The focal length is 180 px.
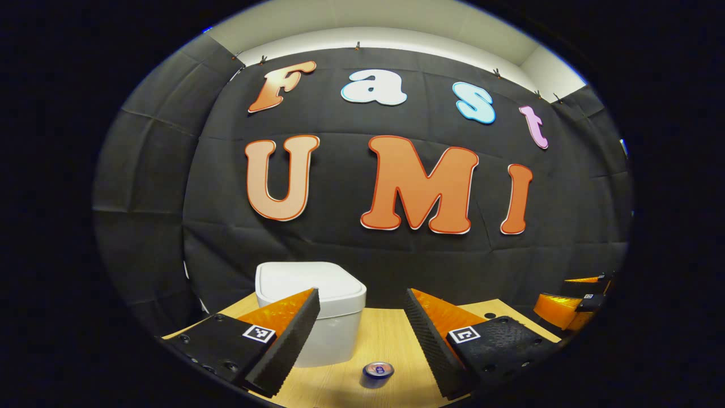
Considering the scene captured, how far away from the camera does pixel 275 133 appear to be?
1.829 ft

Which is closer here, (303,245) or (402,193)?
(402,193)

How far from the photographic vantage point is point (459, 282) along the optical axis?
568mm

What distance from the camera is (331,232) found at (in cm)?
56.1

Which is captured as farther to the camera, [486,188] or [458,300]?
[458,300]

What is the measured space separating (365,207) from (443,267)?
36.9cm

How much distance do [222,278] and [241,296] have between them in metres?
0.130

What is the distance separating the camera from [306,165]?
0.527 meters

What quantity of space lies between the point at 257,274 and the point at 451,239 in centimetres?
57.1

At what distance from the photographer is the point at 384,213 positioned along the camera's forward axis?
1.759 ft

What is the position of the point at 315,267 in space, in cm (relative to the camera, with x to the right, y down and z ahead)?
(-12.1, 18.1, 42.7)

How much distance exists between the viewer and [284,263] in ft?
1.357

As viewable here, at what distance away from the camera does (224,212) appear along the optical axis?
1.853 ft

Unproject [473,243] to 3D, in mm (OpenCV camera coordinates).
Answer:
(392, 150, 535)

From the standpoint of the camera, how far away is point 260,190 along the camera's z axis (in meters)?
0.576

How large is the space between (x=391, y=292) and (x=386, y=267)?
13.4 centimetres

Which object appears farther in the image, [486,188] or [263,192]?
[263,192]
